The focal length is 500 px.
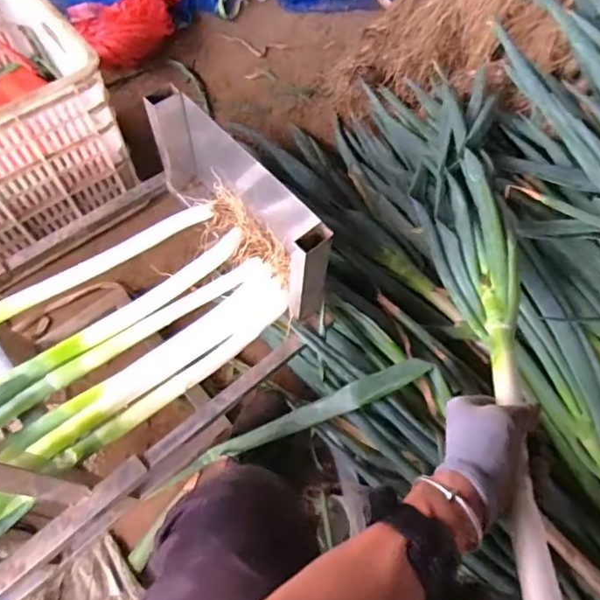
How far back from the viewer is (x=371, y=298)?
0.755m

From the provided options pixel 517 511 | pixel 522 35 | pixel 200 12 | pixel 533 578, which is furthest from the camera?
pixel 200 12

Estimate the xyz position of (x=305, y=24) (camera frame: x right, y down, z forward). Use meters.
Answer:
(0.014, -0.630, 1.125)

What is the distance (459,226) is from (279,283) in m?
0.249

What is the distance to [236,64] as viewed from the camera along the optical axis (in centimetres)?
108.1

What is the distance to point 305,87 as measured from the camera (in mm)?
1051

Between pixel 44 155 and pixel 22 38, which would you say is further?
pixel 22 38

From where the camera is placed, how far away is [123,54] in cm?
103.3

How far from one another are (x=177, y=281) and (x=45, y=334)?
31.9 centimetres

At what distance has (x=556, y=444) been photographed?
66.0 cm

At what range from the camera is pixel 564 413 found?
25.83 inches

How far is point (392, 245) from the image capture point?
80.0 centimetres

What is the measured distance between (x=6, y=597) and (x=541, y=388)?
0.732 metres

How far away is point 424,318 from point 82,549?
559mm

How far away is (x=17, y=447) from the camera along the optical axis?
53.0cm

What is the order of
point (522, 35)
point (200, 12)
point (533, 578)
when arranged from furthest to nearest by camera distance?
point (200, 12) > point (522, 35) > point (533, 578)

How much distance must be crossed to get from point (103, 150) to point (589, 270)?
73.2 centimetres

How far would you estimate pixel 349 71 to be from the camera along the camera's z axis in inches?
38.87

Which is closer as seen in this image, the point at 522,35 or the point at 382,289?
the point at 382,289

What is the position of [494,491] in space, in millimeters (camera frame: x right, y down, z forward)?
(141, 137, 364)

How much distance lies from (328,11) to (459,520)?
1.180 m

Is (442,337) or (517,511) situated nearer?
(517,511)

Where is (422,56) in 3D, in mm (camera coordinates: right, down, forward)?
(231, -458, 916)
